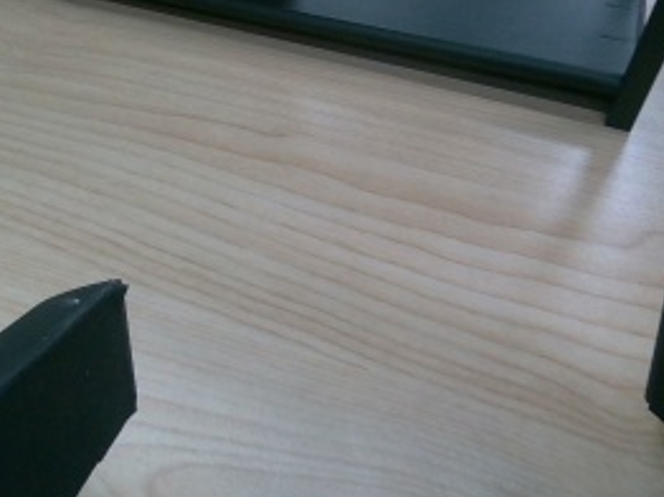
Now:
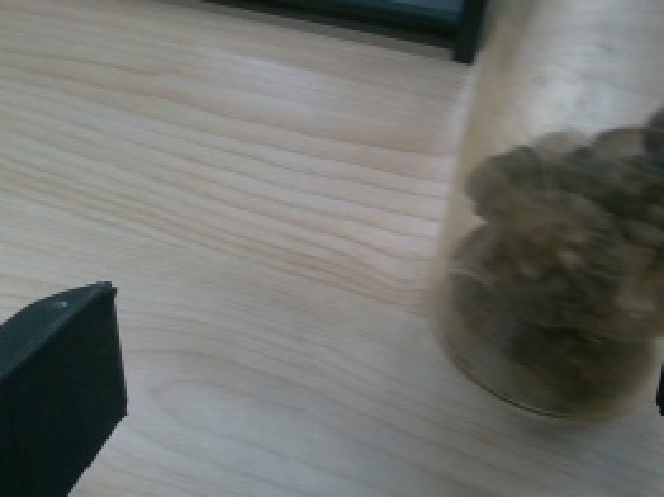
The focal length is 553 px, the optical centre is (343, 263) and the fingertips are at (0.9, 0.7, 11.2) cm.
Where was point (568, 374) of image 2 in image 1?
out of view
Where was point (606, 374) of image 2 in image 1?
out of view
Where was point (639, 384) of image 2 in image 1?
out of view
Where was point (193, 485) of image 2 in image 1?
out of view
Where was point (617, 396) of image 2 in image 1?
out of view
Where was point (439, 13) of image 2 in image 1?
[595, 74]
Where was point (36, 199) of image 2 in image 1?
[180, 296]
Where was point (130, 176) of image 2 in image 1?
[281, 268]
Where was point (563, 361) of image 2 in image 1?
out of view
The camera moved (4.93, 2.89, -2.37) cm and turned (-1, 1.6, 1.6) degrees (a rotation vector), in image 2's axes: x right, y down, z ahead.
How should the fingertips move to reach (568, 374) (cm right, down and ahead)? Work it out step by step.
Match in image 1: out of view, so can't triangulate
Depth: about 12.0 cm
Right of the camera = (x - centre x) * depth / focal length = (568 - 343) * 12.0 / 553 = 4.9 cm
Down from the camera = (y - centre y) * depth / focal length = (374 - 263) * 12.0 / 553 = 2.4 cm
Offset = (right, down, depth) - fingertips = (4.9, 2.4, 12.0) - (0.9, 0.7, 11.2) = (4.0, 1.7, 0.8) cm
Would the fingertips close on that exact spot? no
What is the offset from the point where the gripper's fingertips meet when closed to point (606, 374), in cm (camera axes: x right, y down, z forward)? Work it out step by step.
Match in image 1: out of view, so can't triangulate
Depth: about 11.8 cm
Right of the camera = (x - centre x) * depth / focal length = (606 - 343) * 11.8 / 553 = 5.6 cm
Down from the camera = (y - centre y) * depth / focal length = (374 - 263) * 11.8 / 553 = 2.4 cm
Offset = (right, down, depth) - fingertips = (5.6, 2.4, 11.8) - (0.9, 0.7, 11.2) = (4.7, 1.7, 0.6) cm
Would the fingertips close on that exact spot? maybe
